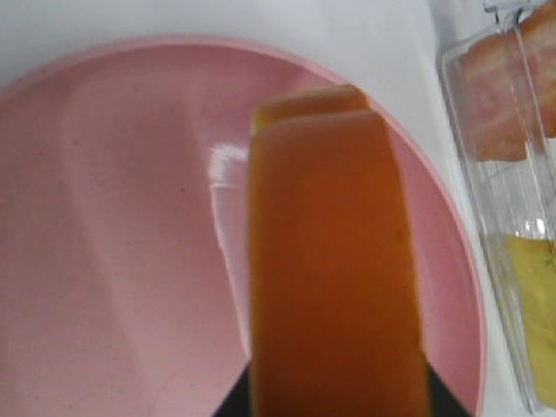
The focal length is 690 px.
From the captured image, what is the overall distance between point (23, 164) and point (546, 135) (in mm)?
181

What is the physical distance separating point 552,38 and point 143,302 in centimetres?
16.6

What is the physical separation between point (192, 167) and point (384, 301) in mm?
169

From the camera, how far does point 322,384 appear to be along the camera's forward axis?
0.072m

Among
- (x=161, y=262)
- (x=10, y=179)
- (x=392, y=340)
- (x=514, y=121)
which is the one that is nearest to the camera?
(x=392, y=340)

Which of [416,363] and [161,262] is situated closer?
[416,363]

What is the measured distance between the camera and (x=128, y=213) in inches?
8.86

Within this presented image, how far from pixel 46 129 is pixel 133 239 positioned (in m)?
0.042

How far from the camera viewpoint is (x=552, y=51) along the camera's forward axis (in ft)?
0.782

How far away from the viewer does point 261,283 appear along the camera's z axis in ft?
0.247

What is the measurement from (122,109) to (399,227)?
6.36 inches

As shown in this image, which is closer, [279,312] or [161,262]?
[279,312]

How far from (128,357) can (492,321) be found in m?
0.164

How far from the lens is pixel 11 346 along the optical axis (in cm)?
20.6

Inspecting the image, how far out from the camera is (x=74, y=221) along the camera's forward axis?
8.54 inches

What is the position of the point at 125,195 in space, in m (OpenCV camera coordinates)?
(-0.048, -0.004, 0.225)

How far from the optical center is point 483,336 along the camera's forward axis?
0.842 ft

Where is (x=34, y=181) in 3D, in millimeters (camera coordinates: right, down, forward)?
(-71, -8, 211)

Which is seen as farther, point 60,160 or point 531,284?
point 531,284

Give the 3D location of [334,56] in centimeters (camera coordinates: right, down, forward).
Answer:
(2.2, -6.0, 27.2)

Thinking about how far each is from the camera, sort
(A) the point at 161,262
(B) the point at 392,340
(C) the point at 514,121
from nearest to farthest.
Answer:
(B) the point at 392,340, (A) the point at 161,262, (C) the point at 514,121

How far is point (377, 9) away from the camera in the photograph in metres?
0.283

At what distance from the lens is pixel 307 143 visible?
0.272 feet
